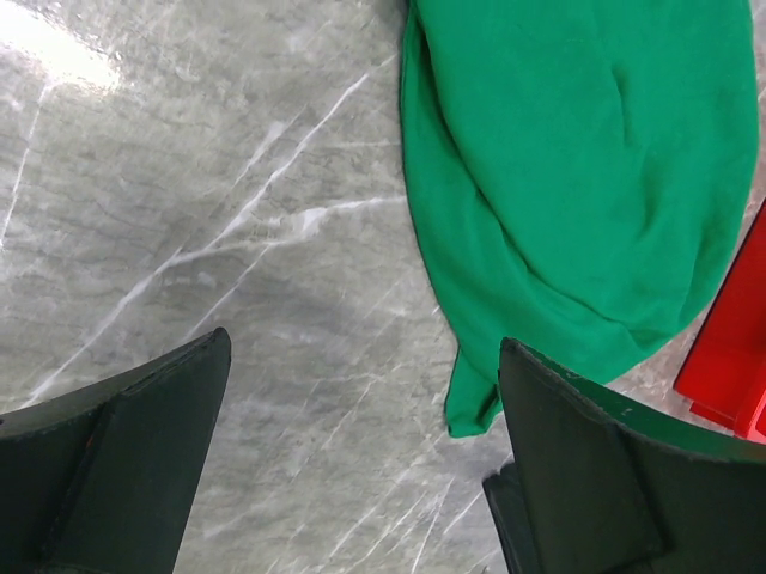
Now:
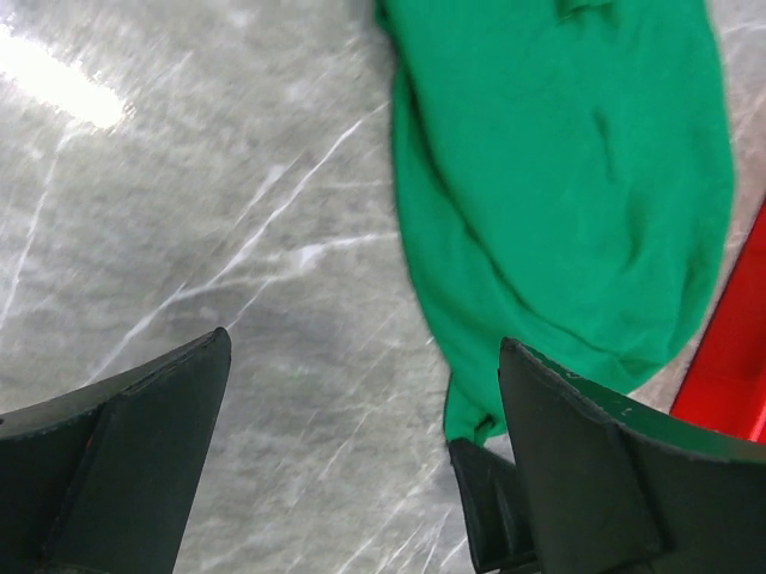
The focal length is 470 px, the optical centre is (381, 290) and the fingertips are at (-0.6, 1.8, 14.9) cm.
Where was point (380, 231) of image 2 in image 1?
[385, 194]
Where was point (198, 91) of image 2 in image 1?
[190, 38]
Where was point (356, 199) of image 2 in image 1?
[360, 159]
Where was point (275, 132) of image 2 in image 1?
[275, 85]
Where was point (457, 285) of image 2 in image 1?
[467, 253]
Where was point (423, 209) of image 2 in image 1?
[432, 173]
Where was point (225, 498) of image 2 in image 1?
[227, 466]
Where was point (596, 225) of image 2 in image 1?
[610, 191]
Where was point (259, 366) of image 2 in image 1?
[259, 334]
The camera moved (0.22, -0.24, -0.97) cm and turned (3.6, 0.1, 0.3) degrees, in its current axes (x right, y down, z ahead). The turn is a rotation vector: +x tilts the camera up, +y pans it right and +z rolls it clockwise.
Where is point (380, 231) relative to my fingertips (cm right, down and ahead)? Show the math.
In image 1: (385, 194)
Lens distortion: small
Corrected for the turn = (385, 194) rotated by (-3.6, -0.1, -0.3) degrees = (384, 224)
Shift in y = 224 − 231 = -7 px, too small to triangulate
Estimated depth ≈ 25.8 cm
Right of the camera = (x − centre x) × depth ÷ focal length = (380 − 381) × 25.8 ÷ 470 = -0.1 cm
Down from the camera = (y − centre y) × depth ÷ focal length = (231 − 290) × 25.8 ÷ 470 = -3.2 cm
Offset = (right, down, depth) − fingertips = (-0.1, -3.2, 25.8) − (-0.6, 1.8, 14.9) = (0.5, -5.0, 10.9) cm
Would closing now pinch that exact spot? no
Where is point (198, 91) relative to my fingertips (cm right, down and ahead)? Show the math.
In image 1: (190, 38)
Lens distortion: small, but the shift is too small to rely on once the turn is undone
Estimated depth ≈ 19.6 cm
Right of the camera = (x − centre x) × depth ÷ focal length = (198 − 381) × 19.6 ÷ 470 = -7.6 cm
Down from the camera = (y − centre y) × depth ÷ focal length = (91 − 290) × 19.6 ÷ 470 = -8.3 cm
Offset = (right, down, depth) − fingertips = (-7.6, -8.3, 19.6) − (-0.6, 1.8, 14.9) = (-7.0, -10.1, 4.7) cm
Would closing now pinch that exact spot? no
